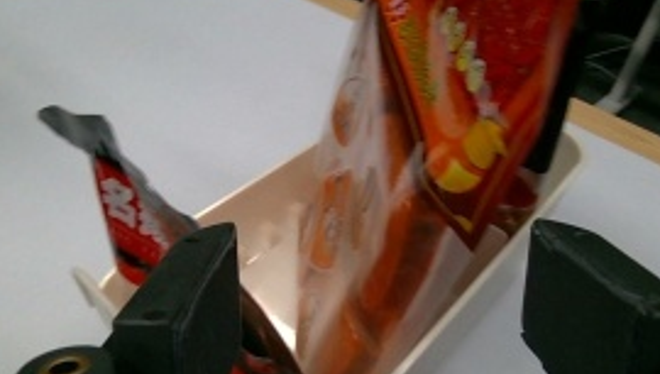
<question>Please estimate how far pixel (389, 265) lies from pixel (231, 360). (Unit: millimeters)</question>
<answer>Around 93 millimeters.</answer>
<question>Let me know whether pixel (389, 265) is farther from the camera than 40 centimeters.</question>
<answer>No.</answer>
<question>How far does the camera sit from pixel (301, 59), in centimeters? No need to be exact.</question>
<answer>Around 51 centimeters.</answer>
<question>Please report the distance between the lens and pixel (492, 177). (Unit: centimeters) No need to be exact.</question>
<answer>Around 13 centimeters.</answer>
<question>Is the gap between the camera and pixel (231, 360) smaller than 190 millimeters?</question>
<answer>Yes.</answer>
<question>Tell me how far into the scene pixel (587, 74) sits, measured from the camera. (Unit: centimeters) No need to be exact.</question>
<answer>Around 182 centimeters.</answer>
